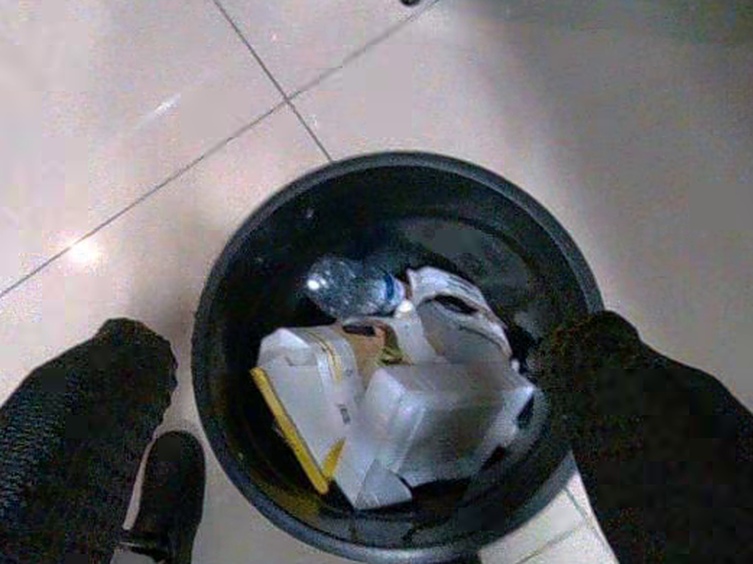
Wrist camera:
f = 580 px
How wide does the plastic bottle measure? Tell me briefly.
About 1.8 inches, judging by the image.
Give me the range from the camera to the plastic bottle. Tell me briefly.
Looks like 18.0 inches.
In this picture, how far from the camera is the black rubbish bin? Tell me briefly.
It's roughly 17.4 inches from the lens.
